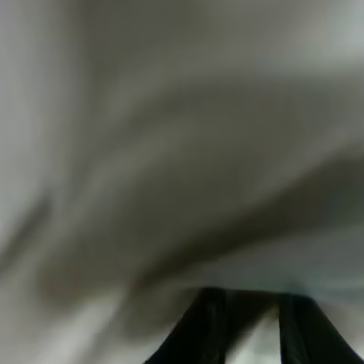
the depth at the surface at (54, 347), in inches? approximately 4.9 in
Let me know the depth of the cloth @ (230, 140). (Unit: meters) approximately 0.095 m
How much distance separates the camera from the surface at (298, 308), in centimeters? approximately 7.4 cm
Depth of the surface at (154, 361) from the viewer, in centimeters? approximately 6.0 cm
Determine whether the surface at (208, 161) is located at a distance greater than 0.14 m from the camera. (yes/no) no
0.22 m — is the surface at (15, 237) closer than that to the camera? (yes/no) yes
